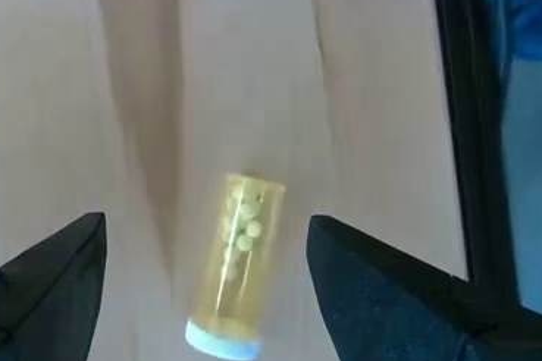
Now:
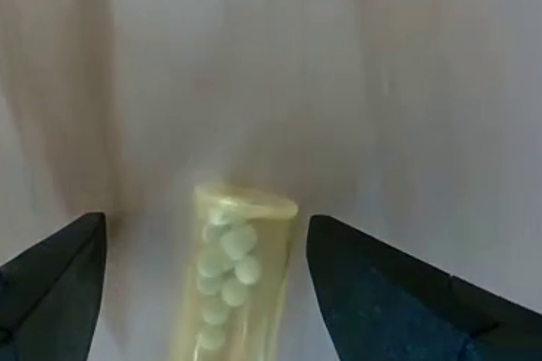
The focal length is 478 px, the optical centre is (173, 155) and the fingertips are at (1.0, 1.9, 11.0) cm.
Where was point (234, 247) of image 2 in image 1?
[246, 213]
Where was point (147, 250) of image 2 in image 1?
[193, 209]
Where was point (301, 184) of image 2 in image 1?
[290, 175]
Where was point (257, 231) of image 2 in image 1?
[261, 204]
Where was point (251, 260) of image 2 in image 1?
[256, 222]
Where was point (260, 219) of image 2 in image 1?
[263, 194]
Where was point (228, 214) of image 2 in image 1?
[244, 190]
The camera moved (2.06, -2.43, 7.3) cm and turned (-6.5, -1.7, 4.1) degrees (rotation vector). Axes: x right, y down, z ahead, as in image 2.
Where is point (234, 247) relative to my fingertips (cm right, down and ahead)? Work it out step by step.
Same point in image 1: (246, 213)
Lens distortion: small
Corrected for the turn = (246, 213) rotated by (6.5, 1.7, -4.1) degrees = (262, 153)
Shift in y = 153 - 247 = -94 px
Pixels from centre = 153 - 155 = -2 px
Depth = (focal length * move down - pixels from centre * move ahead) / shift = (478 * (-2.43) - (-2) * 7.3) / (-94) = (-1161.54 - (-14.6)) / (-94) = -1146.94 / (-94) = 12.2 cm
Right of the camera = (x - centre x) * depth / focal length = (234 - 173) * 12.2 / 478 = 1.6 cm
Down from the camera = (y - centre y) * depth / focal length = (247 - 155) * 12.2 / 478 = 2.3 cm
From the fingertips = (right, down, depth) - fingertips = (1.6, 2.3, 12.2) - (1.0, 1.9, 11.0) = (0.6, 0.4, 1.2) cm
If I closed now, would that point be between the fingertips? maybe
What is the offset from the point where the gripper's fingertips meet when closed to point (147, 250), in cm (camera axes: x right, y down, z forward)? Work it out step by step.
Same point in image 1: (193, 209)
Lens distortion: small
Corrected for the turn = (193, 209) rotated by (6.5, 1.7, -4.1) degrees = (209, 153)
Shift in y = 153 - 250 = -97 px
Pixels from centre = 153 - 155 = -2 px
Depth = (focal length * move down - pixels from centre * move ahead) / shift = (478 * (-2.43) - (-2) * 7.3) / (-97) = (-1161.54 - (-14.6)) / (-97) = -1146.94 / (-97) = 11.8 cm
Right of the camera = (x - centre x) * depth / focal length = (147 - 173) * 11.8 / 478 = -0.6 cm
Down from the camera = (y - centre y) * depth / focal length = (250 - 155) * 11.8 / 478 = 2.3 cm
From the fingertips = (right, down, depth) - fingertips = (-0.6, 2.3, 11.8) - (1.0, 1.9, 11.0) = (-1.6, 0.4, 0.8) cm
If I closed now, would that point be between the fingertips? maybe
